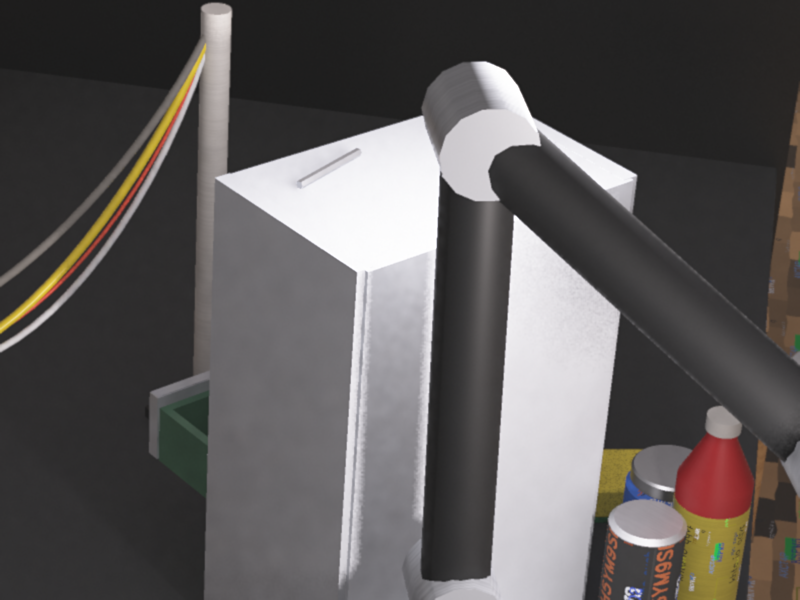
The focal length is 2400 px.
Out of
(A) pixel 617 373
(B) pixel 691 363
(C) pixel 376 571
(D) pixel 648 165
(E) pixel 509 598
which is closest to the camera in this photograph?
(B) pixel 691 363

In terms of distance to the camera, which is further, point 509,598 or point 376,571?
point 509,598

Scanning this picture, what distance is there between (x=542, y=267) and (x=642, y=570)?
299 mm

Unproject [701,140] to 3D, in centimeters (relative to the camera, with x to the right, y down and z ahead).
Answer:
(36.1, -19.1, 287.6)

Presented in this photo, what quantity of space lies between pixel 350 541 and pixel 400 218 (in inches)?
10.02

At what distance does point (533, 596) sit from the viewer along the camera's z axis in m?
2.038

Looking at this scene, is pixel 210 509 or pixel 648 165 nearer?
pixel 210 509

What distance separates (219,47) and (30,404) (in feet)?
1.452

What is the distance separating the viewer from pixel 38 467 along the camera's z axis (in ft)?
7.327

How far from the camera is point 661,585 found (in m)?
2.004

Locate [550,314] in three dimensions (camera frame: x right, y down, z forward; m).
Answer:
(0.118, 0.011, 1.888)

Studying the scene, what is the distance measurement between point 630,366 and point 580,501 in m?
0.453

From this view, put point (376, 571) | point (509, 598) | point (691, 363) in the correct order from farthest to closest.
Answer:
point (509, 598)
point (376, 571)
point (691, 363)

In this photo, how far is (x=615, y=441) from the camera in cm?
233.3

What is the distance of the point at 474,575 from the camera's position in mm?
1765

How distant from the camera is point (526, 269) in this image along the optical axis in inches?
72.65

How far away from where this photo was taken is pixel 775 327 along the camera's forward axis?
4301mm

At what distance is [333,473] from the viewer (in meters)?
1.828

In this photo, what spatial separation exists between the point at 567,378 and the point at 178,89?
44.3 centimetres

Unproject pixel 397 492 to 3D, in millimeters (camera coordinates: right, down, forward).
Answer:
(-2, 149, 1859)

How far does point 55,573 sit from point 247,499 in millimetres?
248

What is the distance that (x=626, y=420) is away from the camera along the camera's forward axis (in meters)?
2.367
